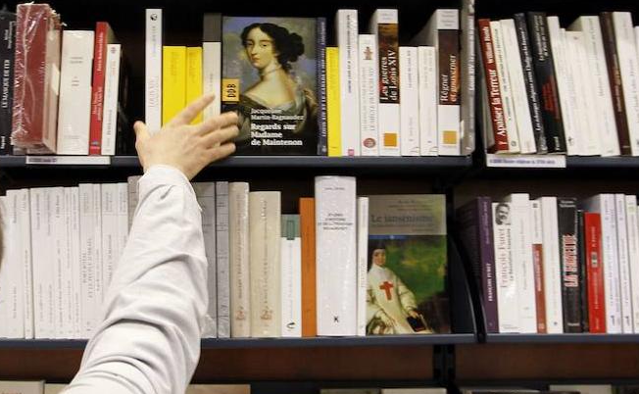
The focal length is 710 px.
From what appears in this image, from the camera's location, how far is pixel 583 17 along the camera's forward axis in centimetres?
170

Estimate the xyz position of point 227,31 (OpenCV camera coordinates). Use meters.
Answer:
(-0.21, -0.38, 1.60)

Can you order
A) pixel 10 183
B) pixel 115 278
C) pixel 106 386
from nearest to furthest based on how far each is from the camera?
pixel 106 386 < pixel 115 278 < pixel 10 183

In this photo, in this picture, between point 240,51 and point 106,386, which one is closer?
point 106,386

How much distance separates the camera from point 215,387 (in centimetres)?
169

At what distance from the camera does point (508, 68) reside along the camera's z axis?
1644mm

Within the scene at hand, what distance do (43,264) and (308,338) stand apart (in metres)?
0.60

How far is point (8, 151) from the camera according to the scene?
4.85 ft

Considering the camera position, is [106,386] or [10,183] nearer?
[106,386]

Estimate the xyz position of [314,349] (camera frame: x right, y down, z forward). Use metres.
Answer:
(-0.02, 0.40, 1.85)

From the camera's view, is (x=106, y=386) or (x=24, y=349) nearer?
(x=106, y=386)

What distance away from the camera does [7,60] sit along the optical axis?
1479 millimetres

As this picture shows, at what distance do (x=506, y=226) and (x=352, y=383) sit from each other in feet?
1.83

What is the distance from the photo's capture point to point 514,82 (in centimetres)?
164

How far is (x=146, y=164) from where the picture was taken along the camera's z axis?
1378mm

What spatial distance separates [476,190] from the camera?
195 cm

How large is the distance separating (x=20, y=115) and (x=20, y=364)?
0.73 metres

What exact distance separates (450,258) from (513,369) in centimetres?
43

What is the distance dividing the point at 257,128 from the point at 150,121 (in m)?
0.24

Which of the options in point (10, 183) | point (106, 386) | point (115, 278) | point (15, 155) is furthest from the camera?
point (10, 183)

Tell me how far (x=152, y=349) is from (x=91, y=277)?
0.67 metres

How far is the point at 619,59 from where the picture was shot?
171cm

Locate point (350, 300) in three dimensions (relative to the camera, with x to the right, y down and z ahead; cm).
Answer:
(6, 23, 157)
